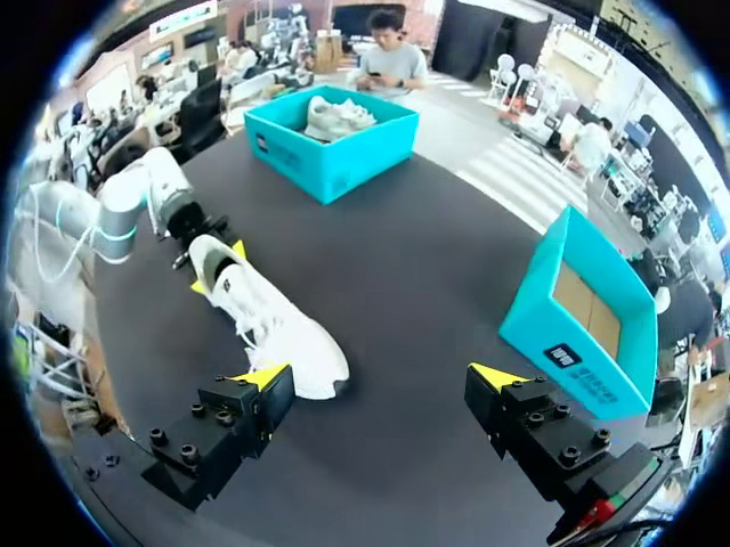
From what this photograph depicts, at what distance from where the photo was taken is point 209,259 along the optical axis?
297 millimetres

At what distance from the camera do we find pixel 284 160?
1.516 feet

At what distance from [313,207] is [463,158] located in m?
2.190

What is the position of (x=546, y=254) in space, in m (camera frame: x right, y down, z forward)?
(0.301, -0.047, 0.359)

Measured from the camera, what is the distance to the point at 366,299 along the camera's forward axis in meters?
0.380

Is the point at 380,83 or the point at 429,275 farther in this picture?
the point at 380,83

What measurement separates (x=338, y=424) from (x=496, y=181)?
235.4cm

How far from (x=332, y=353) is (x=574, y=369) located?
375 mm

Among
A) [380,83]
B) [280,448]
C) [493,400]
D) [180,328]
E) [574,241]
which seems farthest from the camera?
[380,83]

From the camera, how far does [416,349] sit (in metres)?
0.347

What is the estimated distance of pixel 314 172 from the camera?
42.1 cm

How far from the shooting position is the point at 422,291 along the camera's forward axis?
397 millimetres

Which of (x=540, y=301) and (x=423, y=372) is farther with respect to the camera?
(x=423, y=372)

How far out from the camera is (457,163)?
203.2 centimetres

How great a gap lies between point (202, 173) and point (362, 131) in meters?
0.510

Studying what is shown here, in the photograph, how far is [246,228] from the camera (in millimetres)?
428

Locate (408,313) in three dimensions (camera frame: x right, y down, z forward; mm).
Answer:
(44, 53, 374)

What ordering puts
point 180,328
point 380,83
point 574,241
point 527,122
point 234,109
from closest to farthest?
point 180,328, point 574,241, point 380,83, point 234,109, point 527,122

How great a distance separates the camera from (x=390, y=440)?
10.93 inches

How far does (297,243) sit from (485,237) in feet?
1.256

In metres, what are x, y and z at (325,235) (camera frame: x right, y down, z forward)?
(-0.103, -0.084, 0.435)

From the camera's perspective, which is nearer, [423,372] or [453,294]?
[423,372]

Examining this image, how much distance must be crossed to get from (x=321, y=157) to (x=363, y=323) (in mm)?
292
